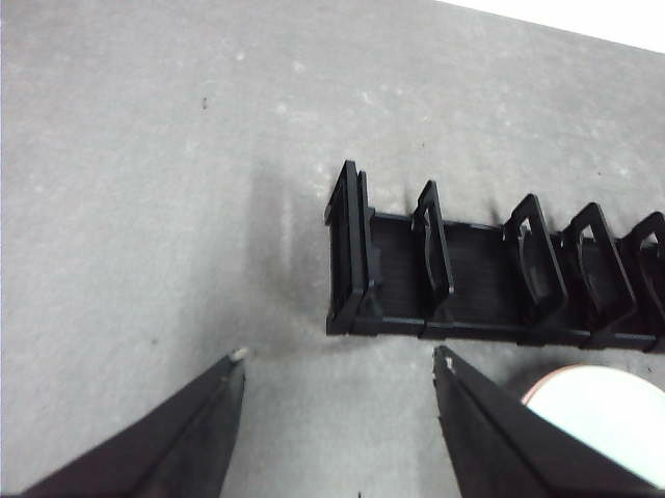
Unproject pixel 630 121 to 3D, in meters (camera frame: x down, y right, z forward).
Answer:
(-0.174, 0.395, 0.646)

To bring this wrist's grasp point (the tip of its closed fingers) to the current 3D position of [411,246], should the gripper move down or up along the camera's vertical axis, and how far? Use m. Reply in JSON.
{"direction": "up", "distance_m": 0.033}

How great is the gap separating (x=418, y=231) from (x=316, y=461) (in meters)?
0.21

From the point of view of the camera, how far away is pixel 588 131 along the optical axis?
0.61 metres

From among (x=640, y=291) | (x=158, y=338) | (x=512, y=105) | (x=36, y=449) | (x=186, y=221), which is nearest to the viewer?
(x=36, y=449)

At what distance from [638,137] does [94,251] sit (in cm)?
66.2

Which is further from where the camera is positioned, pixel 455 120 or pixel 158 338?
pixel 455 120

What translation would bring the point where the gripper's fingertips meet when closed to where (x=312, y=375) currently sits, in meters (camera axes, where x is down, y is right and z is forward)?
(0.066, -0.022, 0.237)

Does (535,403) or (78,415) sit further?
(535,403)

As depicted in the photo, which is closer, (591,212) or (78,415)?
(78,415)

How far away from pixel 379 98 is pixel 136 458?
52.4 cm

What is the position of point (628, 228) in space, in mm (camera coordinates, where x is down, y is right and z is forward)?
(-23, 322, 531)

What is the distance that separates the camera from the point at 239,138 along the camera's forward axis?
46.6cm

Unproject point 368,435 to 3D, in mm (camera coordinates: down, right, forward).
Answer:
(137, 21, 347)

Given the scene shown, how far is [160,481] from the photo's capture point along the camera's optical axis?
7.7 cm

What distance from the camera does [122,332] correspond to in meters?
0.34

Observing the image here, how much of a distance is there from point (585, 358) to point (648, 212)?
0.23 metres

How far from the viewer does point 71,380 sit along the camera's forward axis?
0.32 metres

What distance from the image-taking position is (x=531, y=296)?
0.41m

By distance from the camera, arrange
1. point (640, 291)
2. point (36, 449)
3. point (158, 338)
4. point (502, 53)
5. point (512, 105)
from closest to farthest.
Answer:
point (36, 449), point (158, 338), point (640, 291), point (512, 105), point (502, 53)

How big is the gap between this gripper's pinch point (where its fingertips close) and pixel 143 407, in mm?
251

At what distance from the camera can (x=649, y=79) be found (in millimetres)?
719

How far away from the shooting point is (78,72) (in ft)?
1.52

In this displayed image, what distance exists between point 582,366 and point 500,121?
1.039ft

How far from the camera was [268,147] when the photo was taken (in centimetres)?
46.9

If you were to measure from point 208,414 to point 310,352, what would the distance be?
0.28 m

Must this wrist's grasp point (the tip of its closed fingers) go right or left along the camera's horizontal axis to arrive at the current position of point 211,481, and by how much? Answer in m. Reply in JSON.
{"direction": "left", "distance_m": 0.028}
